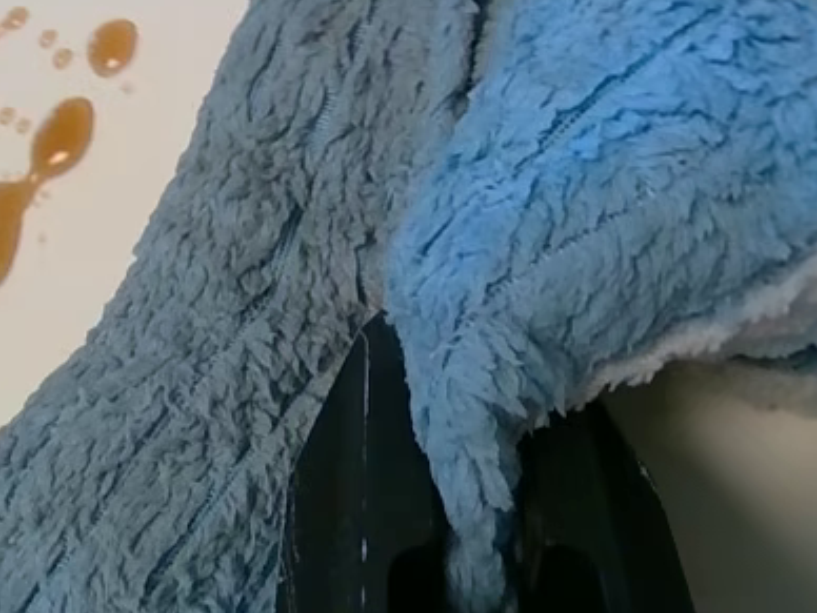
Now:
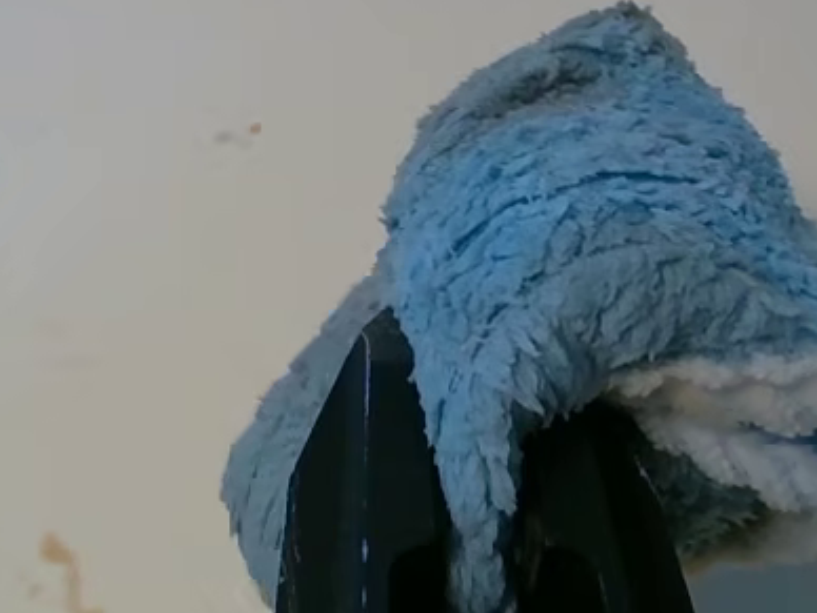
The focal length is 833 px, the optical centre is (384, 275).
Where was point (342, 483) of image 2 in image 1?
on the gripper
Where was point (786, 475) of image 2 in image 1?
moved
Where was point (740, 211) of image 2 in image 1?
moved
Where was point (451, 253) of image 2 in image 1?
moved
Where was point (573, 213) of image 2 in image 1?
moved
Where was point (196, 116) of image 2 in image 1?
out of view
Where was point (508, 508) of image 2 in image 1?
on the gripper
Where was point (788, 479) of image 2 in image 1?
moved
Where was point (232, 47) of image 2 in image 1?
out of view
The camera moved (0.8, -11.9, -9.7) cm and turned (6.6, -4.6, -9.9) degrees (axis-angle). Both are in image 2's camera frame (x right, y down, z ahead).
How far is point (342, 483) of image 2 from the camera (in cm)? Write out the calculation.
In image 1: it moves with the camera, so can't triangulate
Estimated depth ≈ 8.8 cm
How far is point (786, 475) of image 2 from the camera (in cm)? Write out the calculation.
In image 1: it moved, so can't triangulate
Estimated depth ≈ 10.2 cm
